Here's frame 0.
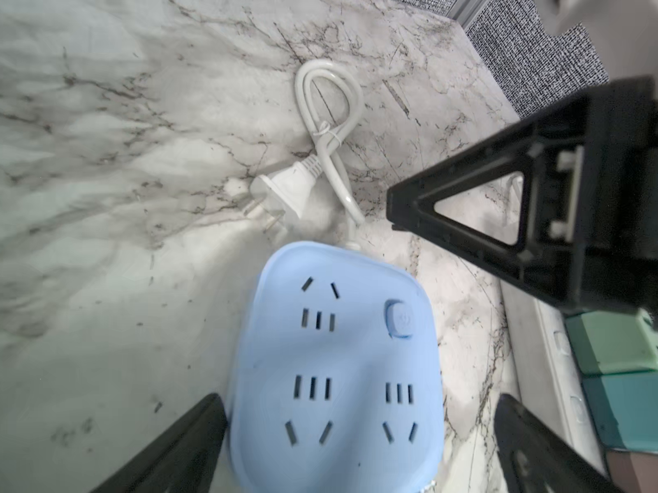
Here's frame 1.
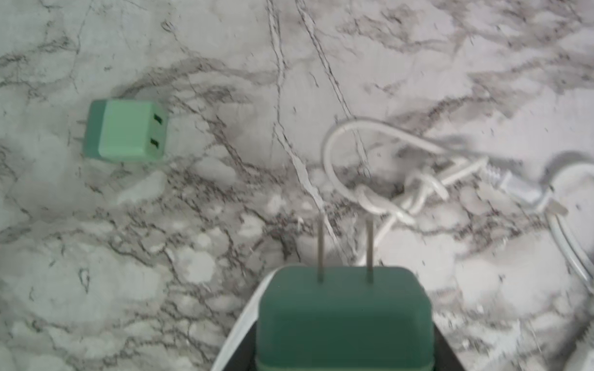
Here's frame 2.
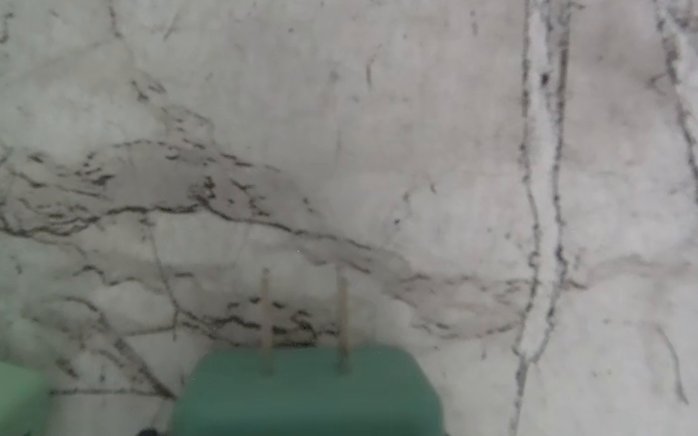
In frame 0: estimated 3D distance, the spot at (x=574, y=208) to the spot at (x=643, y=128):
22 mm
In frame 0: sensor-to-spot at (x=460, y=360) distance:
176 mm
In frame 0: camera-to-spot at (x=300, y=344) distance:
103 mm
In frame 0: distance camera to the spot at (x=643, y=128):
61 mm
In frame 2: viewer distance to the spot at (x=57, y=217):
86 mm
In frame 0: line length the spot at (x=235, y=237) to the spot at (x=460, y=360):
158 mm
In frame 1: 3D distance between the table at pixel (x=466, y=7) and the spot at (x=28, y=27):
364 mm
